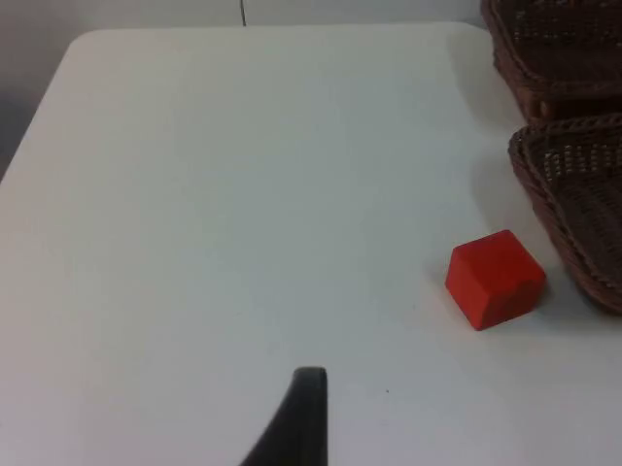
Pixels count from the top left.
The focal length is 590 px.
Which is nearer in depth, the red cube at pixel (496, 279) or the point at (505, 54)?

the red cube at pixel (496, 279)

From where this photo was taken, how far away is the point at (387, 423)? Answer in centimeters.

41.2 cm

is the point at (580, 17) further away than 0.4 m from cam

yes

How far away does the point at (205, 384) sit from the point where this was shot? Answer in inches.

17.1 in

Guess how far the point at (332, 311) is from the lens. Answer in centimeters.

47.3 cm

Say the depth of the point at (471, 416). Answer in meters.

0.413 m

